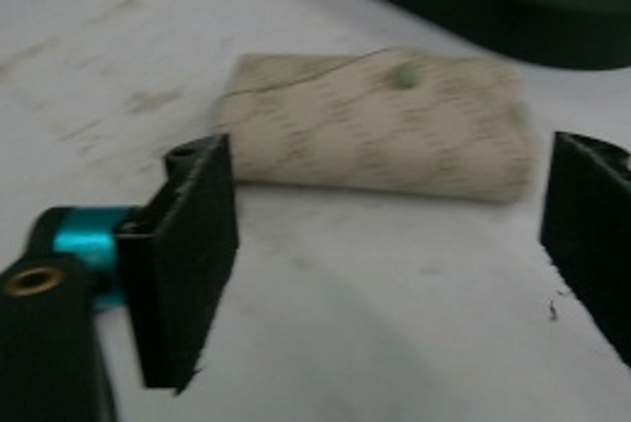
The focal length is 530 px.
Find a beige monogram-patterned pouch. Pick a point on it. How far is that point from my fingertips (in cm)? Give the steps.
Where the fingertips would meet: pixel (389, 240), depth ~ 11.2 cm
Beige monogram-patterned pouch: pixel (395, 120), depth ~ 17.3 cm
Forward = object depth - fingertip depth = 17.3 - 11.2 = 6.1 cm
Right of the fingertips ~ 0.7 cm
Down from the fingertips ~ -3.4 cm
Straight-line distance = sqrt(forward**2 + right**2 + down**2) = sqrt(6.1**2 + 0.7**2 + (-3.4)**2) = 7.0 cm
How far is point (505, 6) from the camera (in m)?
0.22
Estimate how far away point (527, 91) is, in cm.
22.3
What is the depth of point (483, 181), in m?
0.17
